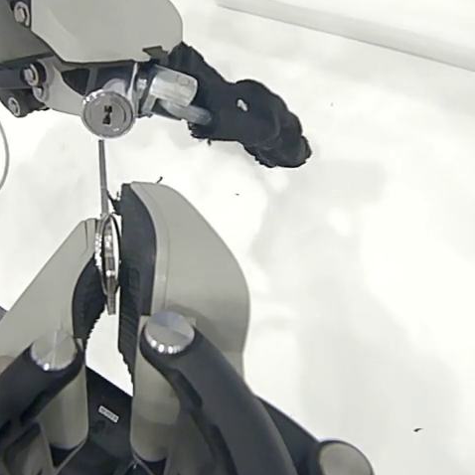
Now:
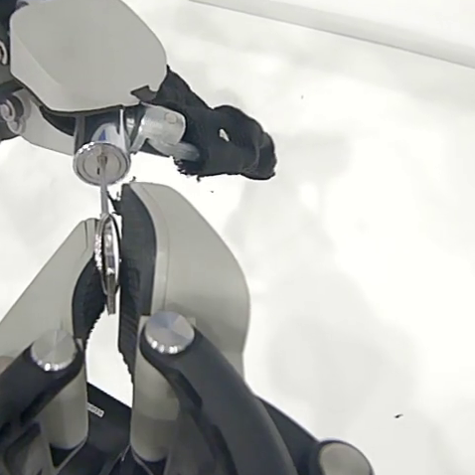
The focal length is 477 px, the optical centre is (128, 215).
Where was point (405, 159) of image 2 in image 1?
[433, 170]
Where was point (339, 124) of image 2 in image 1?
[367, 133]
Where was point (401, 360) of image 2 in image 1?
[422, 372]
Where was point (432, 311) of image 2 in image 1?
[455, 324]
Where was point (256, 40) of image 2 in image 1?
[288, 47]
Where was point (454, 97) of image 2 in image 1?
out of view
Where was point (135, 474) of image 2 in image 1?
out of view
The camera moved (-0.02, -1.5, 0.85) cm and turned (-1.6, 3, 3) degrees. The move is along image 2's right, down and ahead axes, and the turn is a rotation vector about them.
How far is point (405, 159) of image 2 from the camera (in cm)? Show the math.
Match in image 1: (433, 170)
Lens distortion: too large to triangulate
Depth ≈ 38.7 cm
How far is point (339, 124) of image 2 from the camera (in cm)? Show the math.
Match in image 1: (367, 133)
Lens distortion: too large to triangulate
Depth ≈ 40.4 cm
